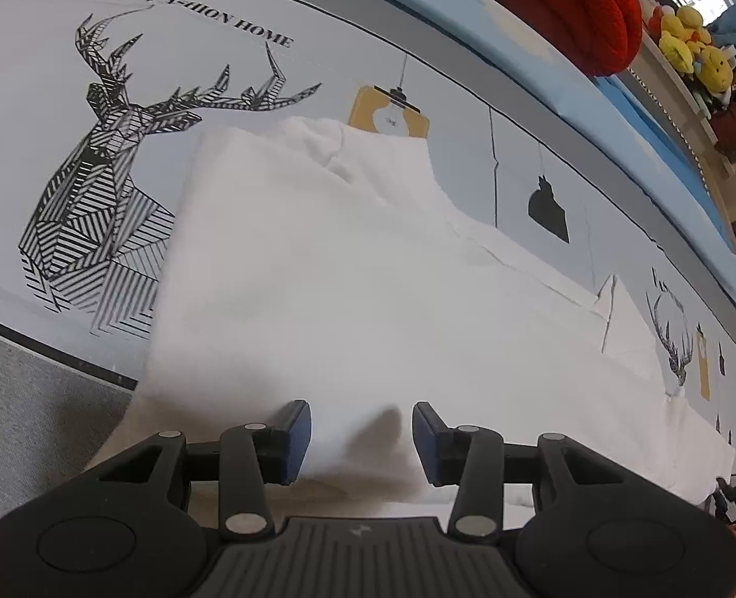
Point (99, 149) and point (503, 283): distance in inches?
10.6

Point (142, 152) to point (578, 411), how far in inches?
13.6

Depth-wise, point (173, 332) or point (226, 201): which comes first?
point (173, 332)

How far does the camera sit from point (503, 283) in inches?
10.5

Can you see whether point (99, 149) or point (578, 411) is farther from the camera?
point (578, 411)

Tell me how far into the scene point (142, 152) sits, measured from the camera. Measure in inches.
6.9

